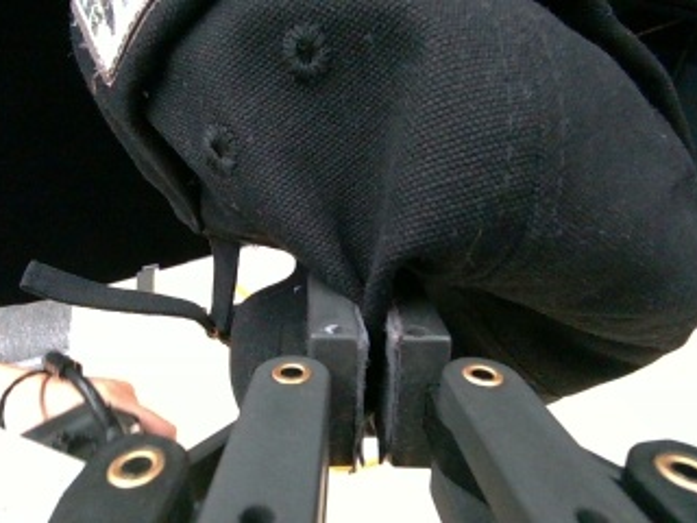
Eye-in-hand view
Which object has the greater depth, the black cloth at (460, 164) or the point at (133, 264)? Ranking the black cloth at (460, 164) and the point at (133, 264) by depth, the farther comes out as the point at (133, 264).
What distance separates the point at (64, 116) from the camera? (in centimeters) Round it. Seen from the camera, the point at (64, 116) lies at a depth of 96 cm.
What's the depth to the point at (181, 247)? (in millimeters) The camera sees the point at (181, 247) at a depth of 1251 mm.
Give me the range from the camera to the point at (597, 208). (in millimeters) The point at (597, 208) appears at a camera distance of 81 mm.
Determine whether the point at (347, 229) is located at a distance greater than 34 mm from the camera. Yes
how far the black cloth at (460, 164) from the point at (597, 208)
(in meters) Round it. The 3D distance between the black cloth at (460, 164) and the point at (597, 208) comes to 0.03 m.
